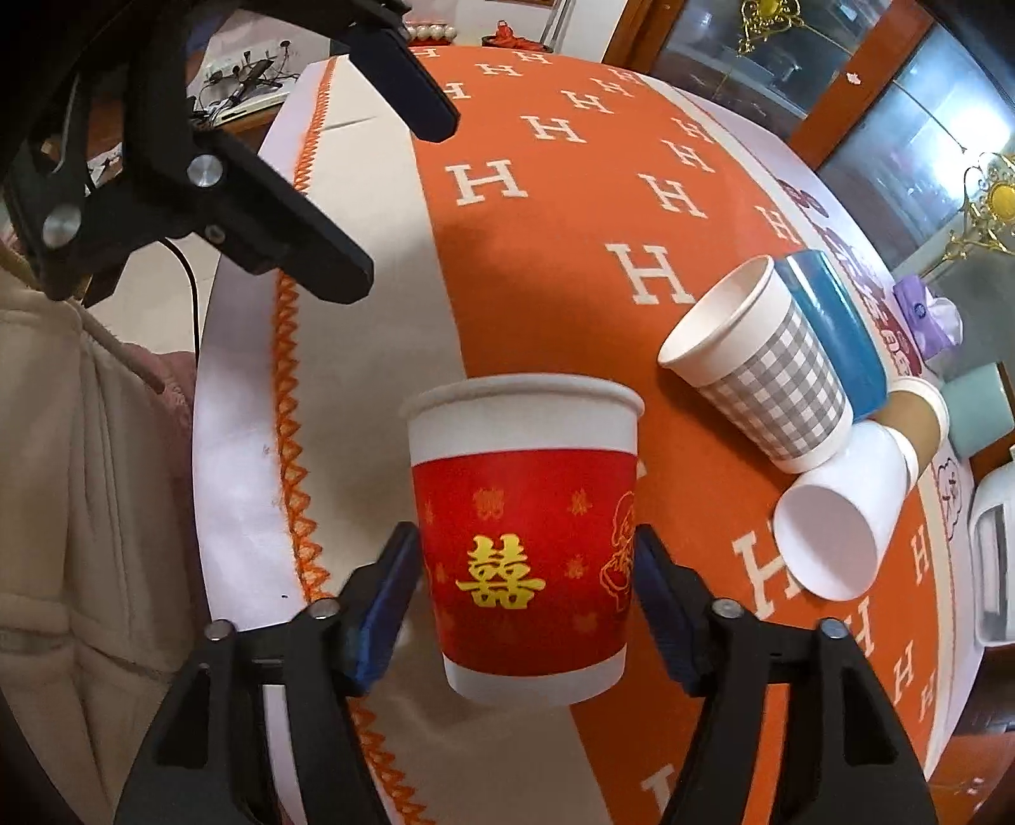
If a robot mixed up left and right and fetched what it thought was the right one of the red paper cup @ (523, 465) and the plain white cup @ (833, 525) in this image, which would it bring, the plain white cup @ (833, 525) or the red paper cup @ (523, 465)?
a) the red paper cup
b) the plain white cup
Answer: a)
Making a collage where they overlap and the real depth order is kept, which of the red paper cup @ (523, 465) or the plain white cup @ (833, 525) goes in front?
a) the red paper cup
b) the plain white cup
Answer: a)
